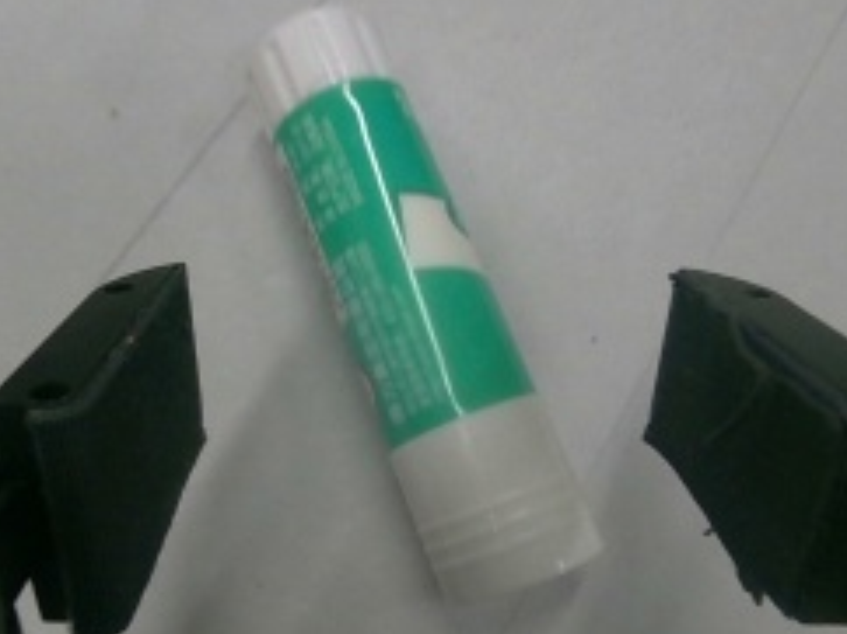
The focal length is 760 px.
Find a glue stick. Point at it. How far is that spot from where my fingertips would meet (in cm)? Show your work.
Where the fingertips would meet: pixel (411, 359), depth ≈ 10.8 cm
Glue stick: pixel (421, 302), depth ≈ 11.1 cm
Ahead = object depth − fingertip depth = 11.1 − 10.8 = 0.3 cm
Right of the fingertips ≈ 0.2 cm
Down from the fingertips ≈ -0.9 cm
Straight-line distance = √(ahead² + right² + down²) = √(0.3² + 0.2² + (-0.9)²) = 1.0 cm
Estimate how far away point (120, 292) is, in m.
0.098
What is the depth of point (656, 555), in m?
0.131
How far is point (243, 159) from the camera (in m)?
0.142
